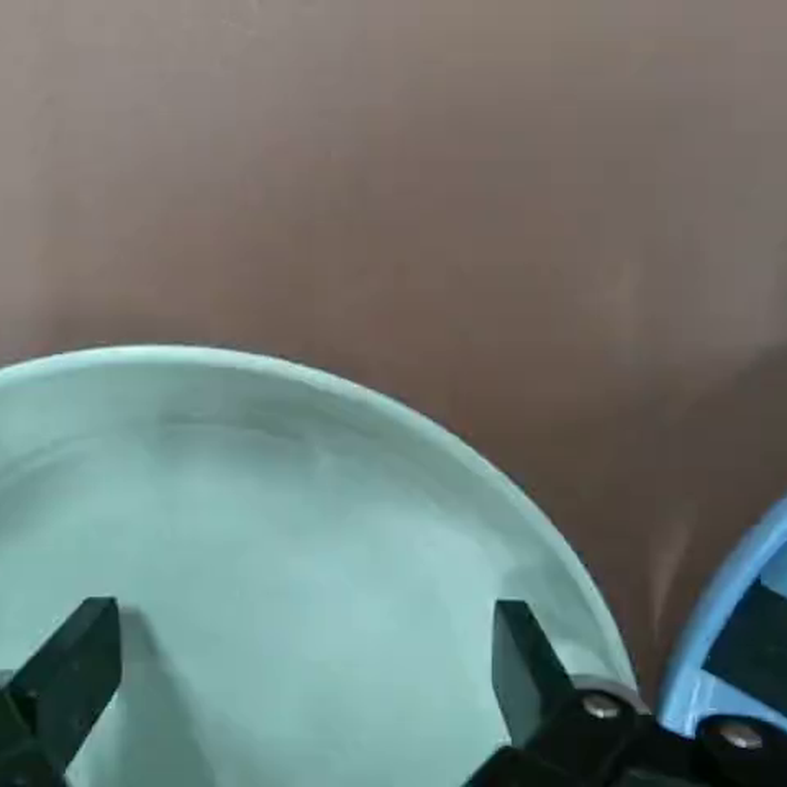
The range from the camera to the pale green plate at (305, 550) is 14 centimetres.
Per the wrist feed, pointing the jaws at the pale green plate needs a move up.
